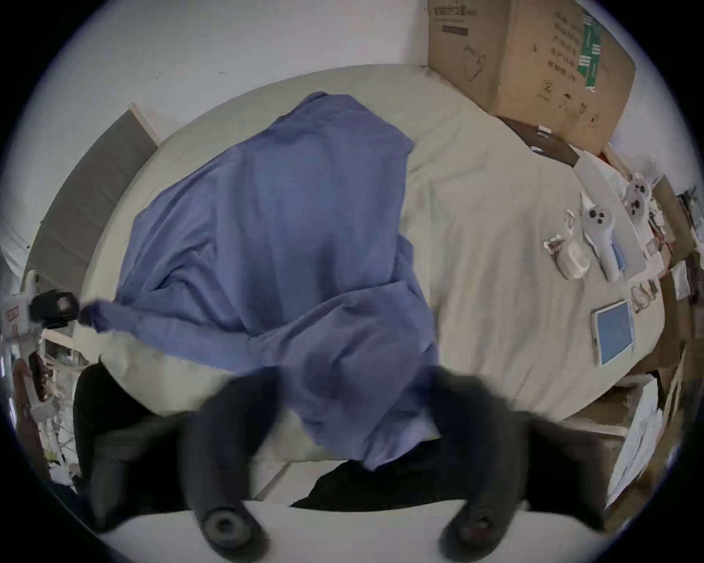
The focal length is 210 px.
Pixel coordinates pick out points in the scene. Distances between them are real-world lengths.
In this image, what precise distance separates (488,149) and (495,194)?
0.401 feet

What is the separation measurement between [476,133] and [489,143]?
0.036 metres

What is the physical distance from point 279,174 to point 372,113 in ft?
0.800

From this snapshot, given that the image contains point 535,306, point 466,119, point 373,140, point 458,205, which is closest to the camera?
point 535,306

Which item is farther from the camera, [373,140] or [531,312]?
[373,140]

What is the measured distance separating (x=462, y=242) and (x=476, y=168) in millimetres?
147

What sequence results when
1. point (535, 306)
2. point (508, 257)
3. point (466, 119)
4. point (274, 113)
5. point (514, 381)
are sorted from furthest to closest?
point (274, 113) → point (466, 119) → point (508, 257) → point (535, 306) → point (514, 381)

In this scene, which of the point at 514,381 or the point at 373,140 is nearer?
the point at 514,381

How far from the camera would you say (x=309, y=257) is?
7.91 inches

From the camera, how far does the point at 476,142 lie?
0.269 metres

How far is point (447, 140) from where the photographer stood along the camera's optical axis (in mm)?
272

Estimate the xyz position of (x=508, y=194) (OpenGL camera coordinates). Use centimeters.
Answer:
(21.8, 12.2, -22.1)

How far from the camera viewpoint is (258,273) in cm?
19.5

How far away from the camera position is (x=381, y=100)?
35.5 cm

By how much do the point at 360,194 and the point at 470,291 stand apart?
0.514 feet

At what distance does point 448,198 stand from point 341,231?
0.139 m

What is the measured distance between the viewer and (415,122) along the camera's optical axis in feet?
0.988

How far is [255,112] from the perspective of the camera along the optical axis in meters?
0.430

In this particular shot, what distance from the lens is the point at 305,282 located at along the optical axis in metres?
0.194

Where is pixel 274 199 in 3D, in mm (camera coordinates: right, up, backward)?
(-96, 101, -232)

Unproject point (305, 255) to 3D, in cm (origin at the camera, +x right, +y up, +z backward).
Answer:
(-4.5, 2.6, -20.1)

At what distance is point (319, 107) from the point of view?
11.98 inches
